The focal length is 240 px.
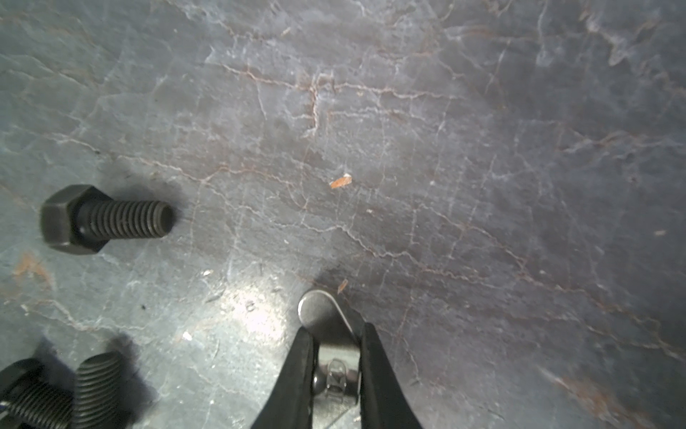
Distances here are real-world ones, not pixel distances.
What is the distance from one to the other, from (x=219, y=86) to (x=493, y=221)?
0.387 feet

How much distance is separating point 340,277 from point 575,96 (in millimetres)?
108

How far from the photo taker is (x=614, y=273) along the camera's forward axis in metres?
0.09

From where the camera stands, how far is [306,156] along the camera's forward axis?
9.5 cm

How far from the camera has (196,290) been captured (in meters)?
0.10

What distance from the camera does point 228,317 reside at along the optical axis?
0.10 m

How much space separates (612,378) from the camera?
0.309ft

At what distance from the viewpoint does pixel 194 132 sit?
96mm

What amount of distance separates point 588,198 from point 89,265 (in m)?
0.20

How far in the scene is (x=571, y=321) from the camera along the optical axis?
94 mm

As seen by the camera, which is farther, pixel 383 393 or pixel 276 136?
pixel 276 136

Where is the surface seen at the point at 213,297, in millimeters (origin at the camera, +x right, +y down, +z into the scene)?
(-52, 36, 101)

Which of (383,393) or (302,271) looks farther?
(302,271)

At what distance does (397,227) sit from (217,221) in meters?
0.07

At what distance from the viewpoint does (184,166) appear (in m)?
0.10

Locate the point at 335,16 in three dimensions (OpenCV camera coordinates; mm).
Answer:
(-1, -67, 90)

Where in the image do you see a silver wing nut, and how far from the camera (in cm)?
[319,308], 9.4 cm

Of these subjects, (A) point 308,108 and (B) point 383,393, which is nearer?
(B) point 383,393
